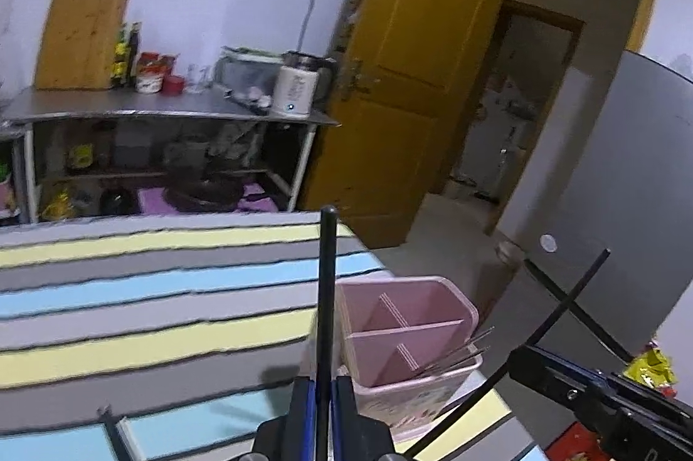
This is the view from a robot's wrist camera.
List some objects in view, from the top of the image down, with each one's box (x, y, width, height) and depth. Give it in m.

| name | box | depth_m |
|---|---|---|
| dark glass bottle | [110, 24, 18, 65] | 1.175 |
| white electric kettle | [271, 51, 65, 67] | 1.201 |
| pink basket | [335, 277, 147, 155] | 0.330 |

